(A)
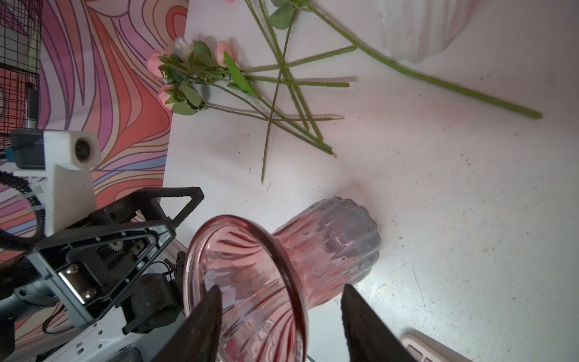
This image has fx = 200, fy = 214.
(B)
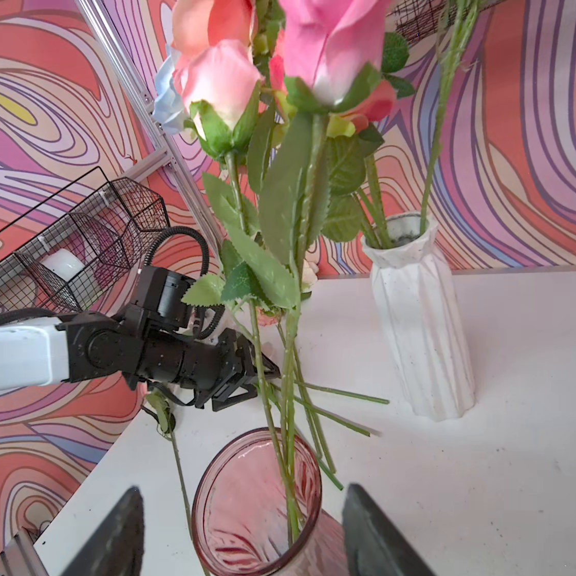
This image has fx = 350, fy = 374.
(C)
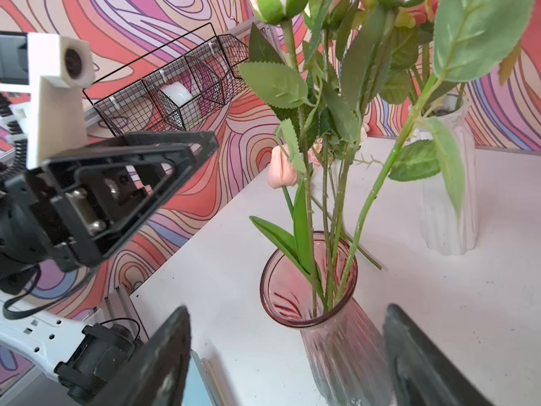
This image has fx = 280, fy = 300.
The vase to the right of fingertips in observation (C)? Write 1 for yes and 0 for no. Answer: 1
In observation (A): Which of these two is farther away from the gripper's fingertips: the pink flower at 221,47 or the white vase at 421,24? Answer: The pink flower.
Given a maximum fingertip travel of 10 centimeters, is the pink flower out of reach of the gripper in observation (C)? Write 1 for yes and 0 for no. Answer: 1
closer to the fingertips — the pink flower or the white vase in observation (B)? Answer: The pink flower.
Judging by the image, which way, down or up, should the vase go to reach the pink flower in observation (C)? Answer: Up.
